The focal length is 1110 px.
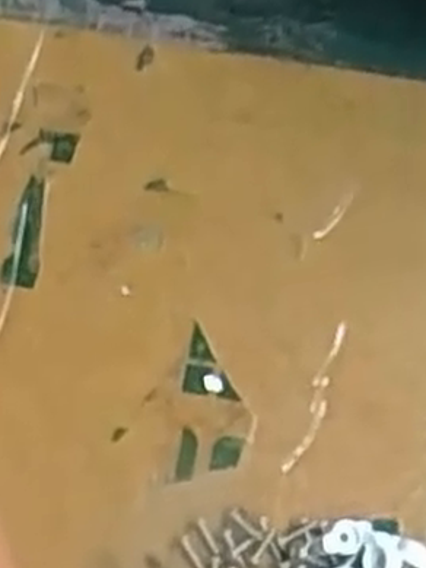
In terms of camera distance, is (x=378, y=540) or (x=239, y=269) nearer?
(x=378, y=540)

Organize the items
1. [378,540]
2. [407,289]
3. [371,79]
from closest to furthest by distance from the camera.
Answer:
[378,540], [407,289], [371,79]

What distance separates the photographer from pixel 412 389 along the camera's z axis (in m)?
0.286

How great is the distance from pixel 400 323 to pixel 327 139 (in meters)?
0.059

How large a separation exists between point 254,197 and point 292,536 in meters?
0.095

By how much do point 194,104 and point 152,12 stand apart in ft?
0.128

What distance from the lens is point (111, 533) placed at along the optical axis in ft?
0.875

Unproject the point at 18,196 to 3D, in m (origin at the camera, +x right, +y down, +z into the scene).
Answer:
(-0.055, -0.025, 0.313)

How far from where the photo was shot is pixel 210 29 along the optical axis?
0.341m

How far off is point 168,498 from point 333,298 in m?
0.070

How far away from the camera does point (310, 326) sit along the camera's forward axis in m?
0.293

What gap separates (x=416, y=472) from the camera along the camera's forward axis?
0.276 m

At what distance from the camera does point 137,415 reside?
28.2 cm

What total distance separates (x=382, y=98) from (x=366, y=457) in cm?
11.1

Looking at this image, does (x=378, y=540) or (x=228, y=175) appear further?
(x=228, y=175)

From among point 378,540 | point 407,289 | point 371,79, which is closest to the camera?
point 378,540

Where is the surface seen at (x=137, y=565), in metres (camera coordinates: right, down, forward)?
(-0.018, 0.067, 0.264)

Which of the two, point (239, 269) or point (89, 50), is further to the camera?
point (89, 50)

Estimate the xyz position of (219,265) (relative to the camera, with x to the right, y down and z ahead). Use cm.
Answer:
(0.2, -0.5, 30.2)

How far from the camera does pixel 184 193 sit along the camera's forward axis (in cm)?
31.3

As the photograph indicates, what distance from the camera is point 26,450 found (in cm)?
27.3

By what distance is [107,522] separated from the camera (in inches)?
10.55

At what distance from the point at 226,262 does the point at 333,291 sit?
3.0 cm
